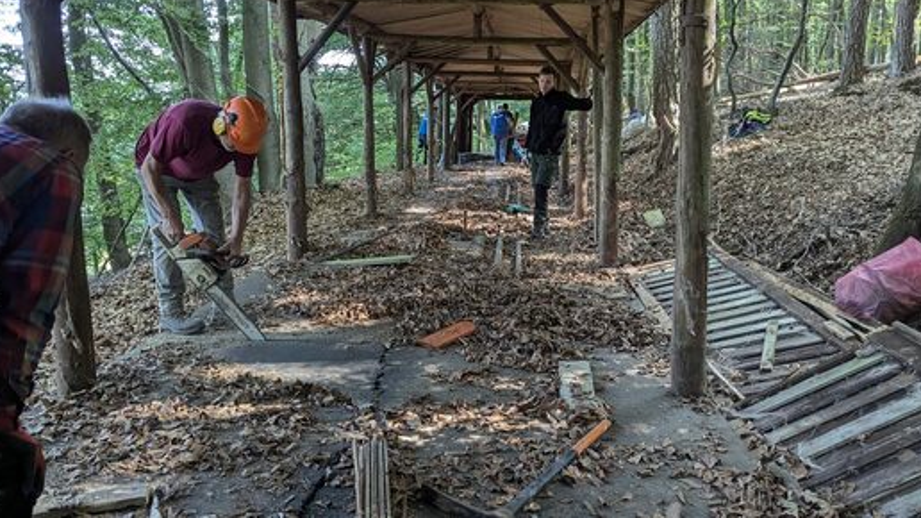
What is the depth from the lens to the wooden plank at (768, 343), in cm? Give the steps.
Edge pixels: (773, 321), (765, 372)
Real size across the line of sight ~ 36.3 cm
Apparent size = sqrt((773 - 765)**2 + (372 - 321)**2) = 52 px
Focal length ~ 690 px
Distance = focal length * real size / apparent size = 690 * 36.3 / 52 = 481.7 cm
